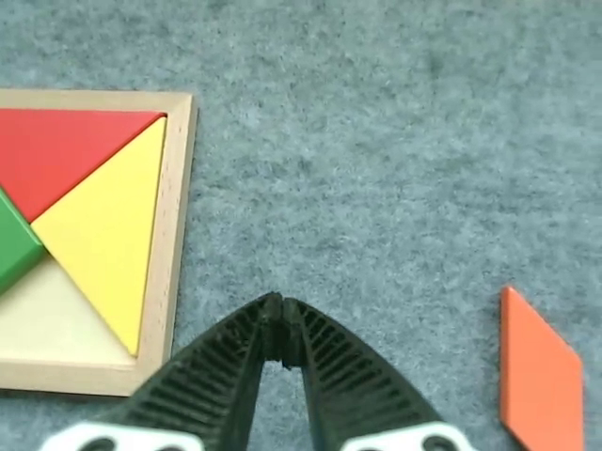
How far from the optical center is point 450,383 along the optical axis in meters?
0.16

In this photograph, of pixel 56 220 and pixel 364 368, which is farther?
pixel 56 220

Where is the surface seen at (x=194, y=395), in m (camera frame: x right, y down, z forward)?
(-0.023, 0.033, 0.084)

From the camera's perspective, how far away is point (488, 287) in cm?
16.3

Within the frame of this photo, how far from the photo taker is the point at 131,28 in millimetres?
192

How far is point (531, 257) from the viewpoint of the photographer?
0.17 metres

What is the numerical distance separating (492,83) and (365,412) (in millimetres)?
152

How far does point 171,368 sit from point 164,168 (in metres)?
0.10

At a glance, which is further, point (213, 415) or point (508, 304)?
point (508, 304)

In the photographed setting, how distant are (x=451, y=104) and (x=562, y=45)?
0.06 m

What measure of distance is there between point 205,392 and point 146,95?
5.34 inches

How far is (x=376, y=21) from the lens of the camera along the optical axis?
0.19 m

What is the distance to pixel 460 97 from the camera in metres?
0.18

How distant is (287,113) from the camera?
0.595 feet

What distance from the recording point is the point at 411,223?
0.555ft

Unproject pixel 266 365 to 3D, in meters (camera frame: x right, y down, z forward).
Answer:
(-0.018, 0.053, 0.162)

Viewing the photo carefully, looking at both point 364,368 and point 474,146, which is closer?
point 364,368
